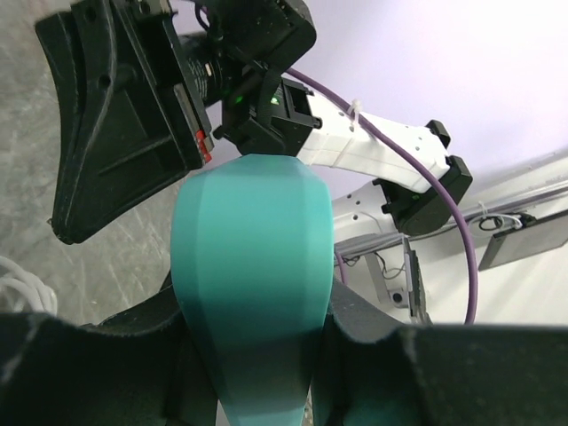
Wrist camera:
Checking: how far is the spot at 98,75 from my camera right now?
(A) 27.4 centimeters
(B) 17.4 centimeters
B
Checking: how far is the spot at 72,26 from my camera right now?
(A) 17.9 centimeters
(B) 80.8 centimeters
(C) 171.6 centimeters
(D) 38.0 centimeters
A
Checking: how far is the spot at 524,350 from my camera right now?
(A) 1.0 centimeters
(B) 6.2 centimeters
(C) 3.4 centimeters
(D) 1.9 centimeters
C
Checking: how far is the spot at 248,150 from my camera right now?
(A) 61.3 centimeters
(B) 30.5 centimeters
B
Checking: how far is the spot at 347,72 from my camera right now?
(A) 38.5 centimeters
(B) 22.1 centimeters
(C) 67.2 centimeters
C
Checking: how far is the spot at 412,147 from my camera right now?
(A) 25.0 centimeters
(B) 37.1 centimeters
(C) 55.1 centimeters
B
